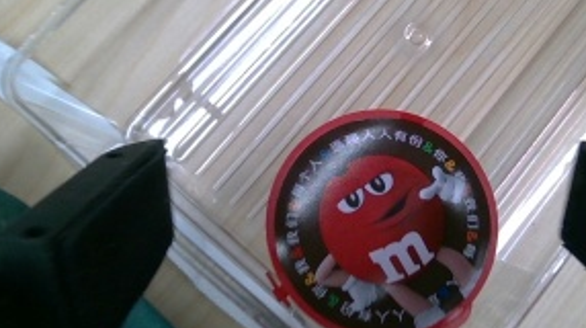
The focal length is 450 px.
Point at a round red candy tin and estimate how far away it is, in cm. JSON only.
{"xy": [382, 210], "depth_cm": 10.5}
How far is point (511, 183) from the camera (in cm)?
20.7
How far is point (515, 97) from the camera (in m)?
0.213
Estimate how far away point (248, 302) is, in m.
0.195
